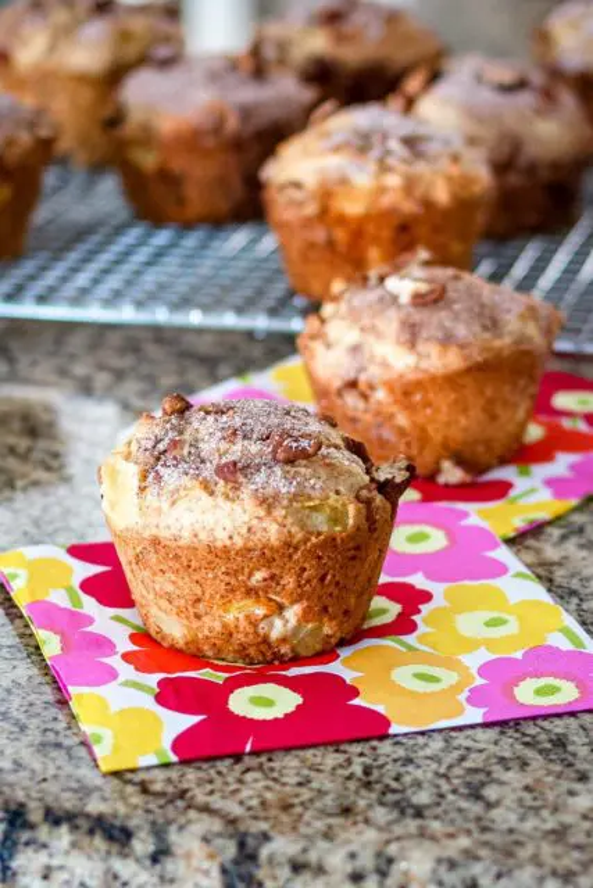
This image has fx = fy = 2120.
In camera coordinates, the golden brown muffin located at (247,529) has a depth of 503 millimetres.
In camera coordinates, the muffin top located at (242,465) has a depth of 511 millimetres.
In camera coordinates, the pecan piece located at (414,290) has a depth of 626 millimetres.
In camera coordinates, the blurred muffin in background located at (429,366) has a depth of 619 millimetres.
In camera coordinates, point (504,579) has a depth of 552 millimetres.
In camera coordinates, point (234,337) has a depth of 759 millimetres.
